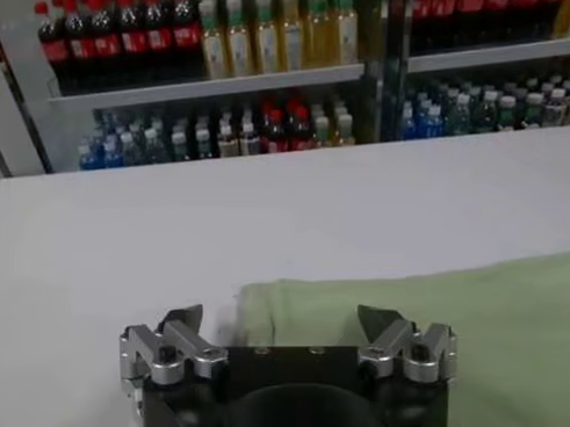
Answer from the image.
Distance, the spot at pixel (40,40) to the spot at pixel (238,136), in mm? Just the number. 607
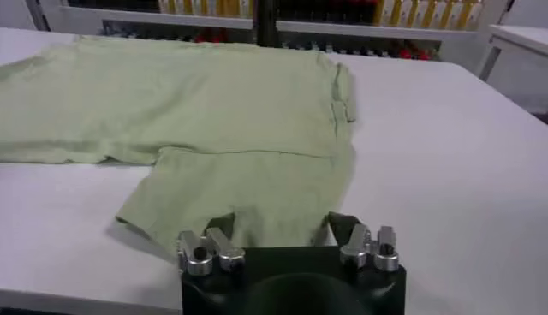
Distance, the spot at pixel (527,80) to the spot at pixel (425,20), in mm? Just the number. 1370
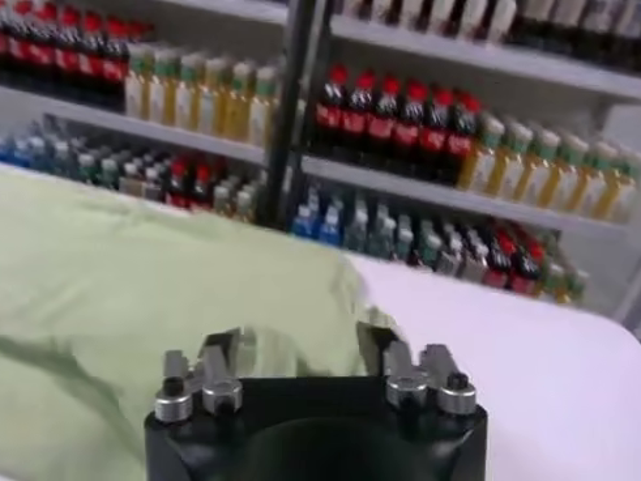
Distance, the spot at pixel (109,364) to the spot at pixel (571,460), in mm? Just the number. 323
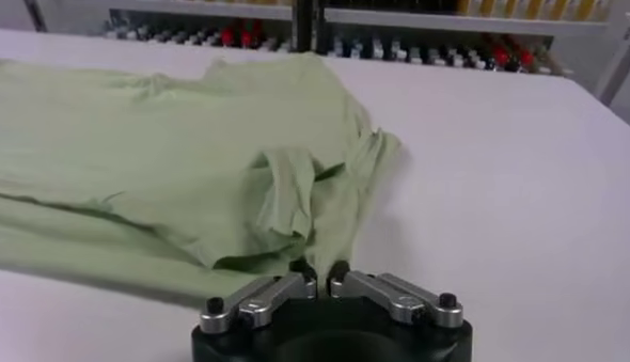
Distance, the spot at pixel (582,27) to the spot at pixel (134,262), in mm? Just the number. 1430
